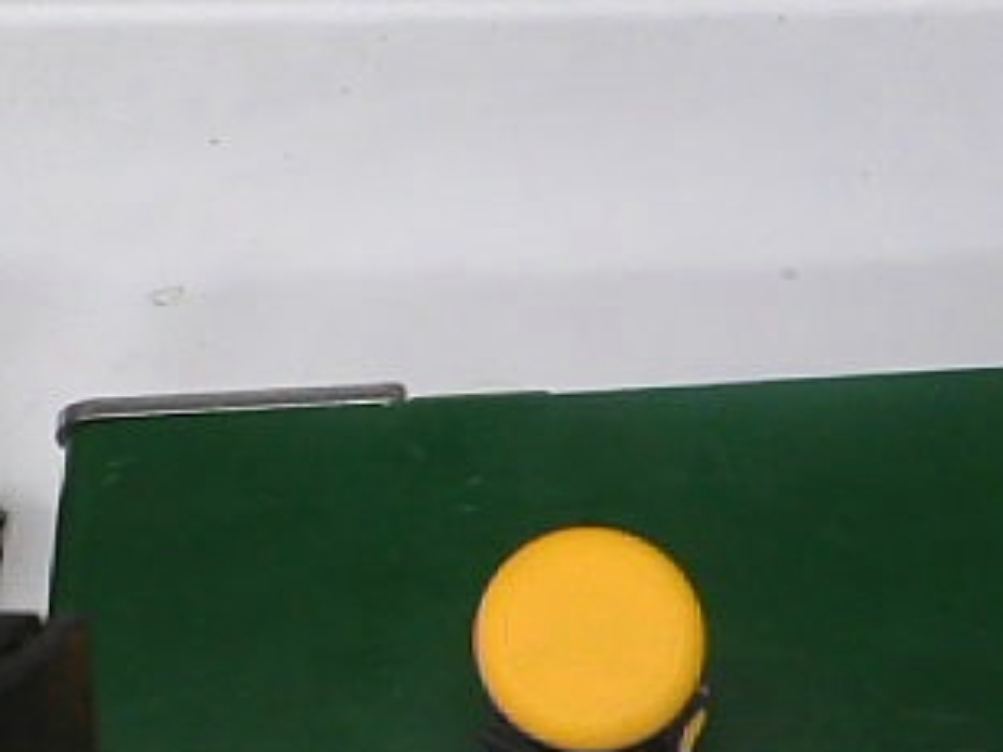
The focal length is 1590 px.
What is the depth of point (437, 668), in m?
0.336
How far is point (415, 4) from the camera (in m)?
0.511
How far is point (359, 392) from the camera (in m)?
0.366
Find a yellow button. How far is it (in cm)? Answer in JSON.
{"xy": [587, 620], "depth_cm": 28.7}
